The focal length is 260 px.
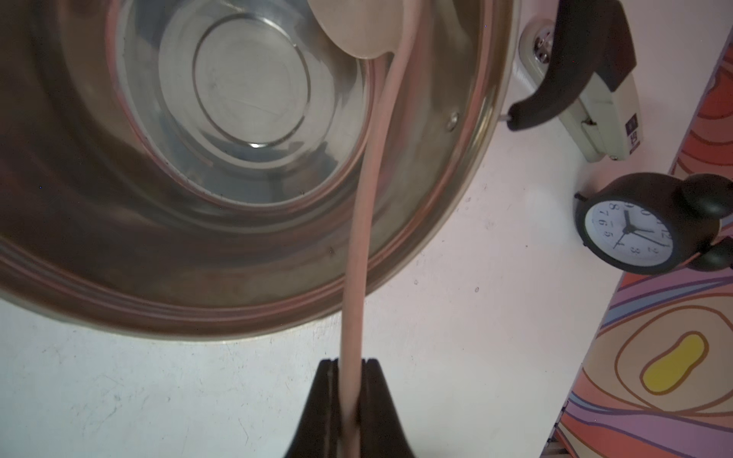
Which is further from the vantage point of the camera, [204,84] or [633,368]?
[633,368]

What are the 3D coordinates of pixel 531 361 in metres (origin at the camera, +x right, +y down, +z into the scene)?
(0.236, 0.164, 0.339)

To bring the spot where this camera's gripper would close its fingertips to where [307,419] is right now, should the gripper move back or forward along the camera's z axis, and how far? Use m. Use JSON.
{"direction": "back", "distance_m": 0.029}

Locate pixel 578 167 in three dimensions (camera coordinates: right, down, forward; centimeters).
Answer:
(24.9, -6.3, 28.4)

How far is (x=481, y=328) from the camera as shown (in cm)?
31.0

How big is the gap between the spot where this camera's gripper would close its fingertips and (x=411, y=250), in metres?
0.06

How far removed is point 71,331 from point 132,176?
15.3cm

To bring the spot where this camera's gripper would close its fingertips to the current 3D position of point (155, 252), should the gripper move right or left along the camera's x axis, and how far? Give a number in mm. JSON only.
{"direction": "left", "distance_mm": 116}

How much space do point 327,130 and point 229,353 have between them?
8.72 inches

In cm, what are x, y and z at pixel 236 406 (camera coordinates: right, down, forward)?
(-12.4, 17.6, 27.1)

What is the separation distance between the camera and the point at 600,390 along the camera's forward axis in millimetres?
393

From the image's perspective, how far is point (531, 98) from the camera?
0.415 ft

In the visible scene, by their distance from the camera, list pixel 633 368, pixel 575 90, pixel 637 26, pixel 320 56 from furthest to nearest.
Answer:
1. pixel 633 368
2. pixel 637 26
3. pixel 320 56
4. pixel 575 90

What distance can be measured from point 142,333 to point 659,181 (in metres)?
0.40

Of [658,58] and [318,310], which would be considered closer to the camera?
[318,310]

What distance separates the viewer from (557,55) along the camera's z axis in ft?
0.39

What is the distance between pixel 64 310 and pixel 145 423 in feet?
0.75

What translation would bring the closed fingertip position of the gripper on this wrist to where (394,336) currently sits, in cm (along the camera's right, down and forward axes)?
(4.4, 6.2, 19.3)

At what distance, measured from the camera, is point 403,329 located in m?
0.29

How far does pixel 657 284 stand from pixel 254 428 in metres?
0.55

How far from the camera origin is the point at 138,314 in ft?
0.39

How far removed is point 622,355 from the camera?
1.234ft

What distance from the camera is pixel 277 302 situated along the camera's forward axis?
13.5cm

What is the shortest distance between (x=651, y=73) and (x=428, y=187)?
33.9 centimetres

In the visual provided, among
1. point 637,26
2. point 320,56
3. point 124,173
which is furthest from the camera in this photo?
point 637,26

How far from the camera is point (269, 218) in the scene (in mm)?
221

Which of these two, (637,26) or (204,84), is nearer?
(204,84)
